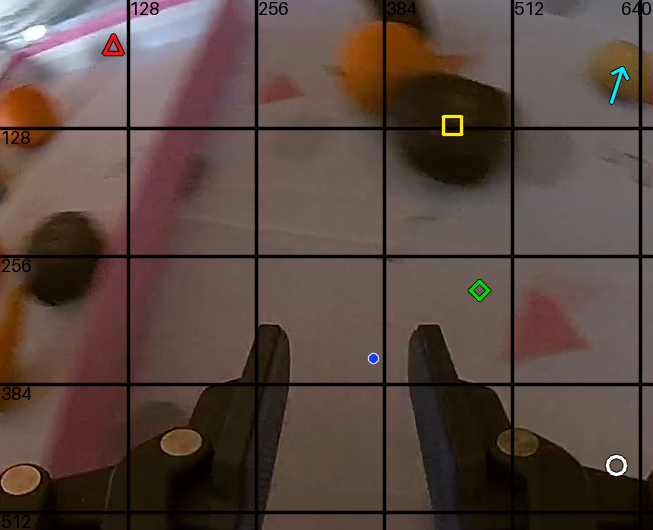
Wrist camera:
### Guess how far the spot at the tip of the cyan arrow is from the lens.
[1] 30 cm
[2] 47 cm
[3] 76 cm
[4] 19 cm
4

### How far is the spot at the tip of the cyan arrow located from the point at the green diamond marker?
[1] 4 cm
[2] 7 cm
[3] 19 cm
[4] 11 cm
4

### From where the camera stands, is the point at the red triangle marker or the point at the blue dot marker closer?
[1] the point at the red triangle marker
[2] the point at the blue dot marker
2

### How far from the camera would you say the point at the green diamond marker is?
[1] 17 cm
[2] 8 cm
1

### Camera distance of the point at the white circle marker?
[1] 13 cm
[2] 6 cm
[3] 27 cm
1

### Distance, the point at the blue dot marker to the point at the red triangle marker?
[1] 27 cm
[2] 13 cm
1

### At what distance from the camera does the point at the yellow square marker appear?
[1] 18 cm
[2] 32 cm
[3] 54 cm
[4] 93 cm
1

